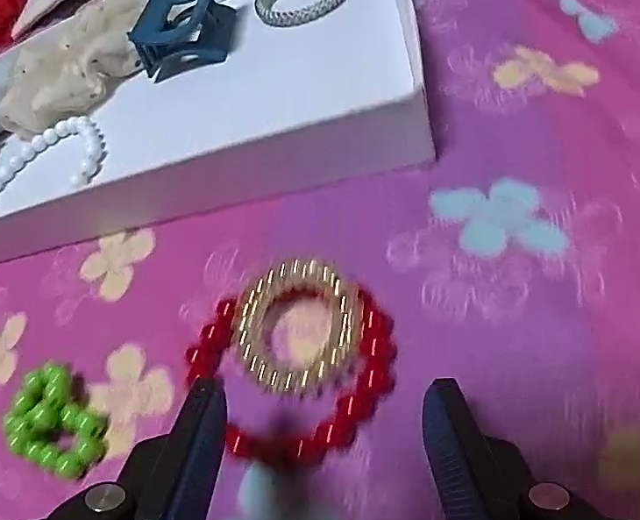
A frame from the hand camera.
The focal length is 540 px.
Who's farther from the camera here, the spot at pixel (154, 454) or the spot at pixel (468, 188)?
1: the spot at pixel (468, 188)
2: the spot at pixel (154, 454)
1: the spot at pixel (468, 188)

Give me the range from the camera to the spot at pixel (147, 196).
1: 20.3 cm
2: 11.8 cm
1: 20.3 cm

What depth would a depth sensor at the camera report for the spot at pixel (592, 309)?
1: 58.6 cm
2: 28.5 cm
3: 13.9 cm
3: 13.9 cm

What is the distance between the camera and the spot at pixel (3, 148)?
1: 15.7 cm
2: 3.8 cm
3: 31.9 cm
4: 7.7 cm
3: 31.9 cm

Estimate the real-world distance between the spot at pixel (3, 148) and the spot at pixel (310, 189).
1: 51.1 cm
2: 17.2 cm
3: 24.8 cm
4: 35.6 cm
3: 24.8 cm

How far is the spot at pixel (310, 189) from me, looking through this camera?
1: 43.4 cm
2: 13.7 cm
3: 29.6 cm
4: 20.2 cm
4: 20.2 cm

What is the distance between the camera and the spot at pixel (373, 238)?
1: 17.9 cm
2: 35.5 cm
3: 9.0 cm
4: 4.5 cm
1: 17.9 cm

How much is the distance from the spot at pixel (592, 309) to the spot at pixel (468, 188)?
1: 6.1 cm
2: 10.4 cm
1: 6.1 cm

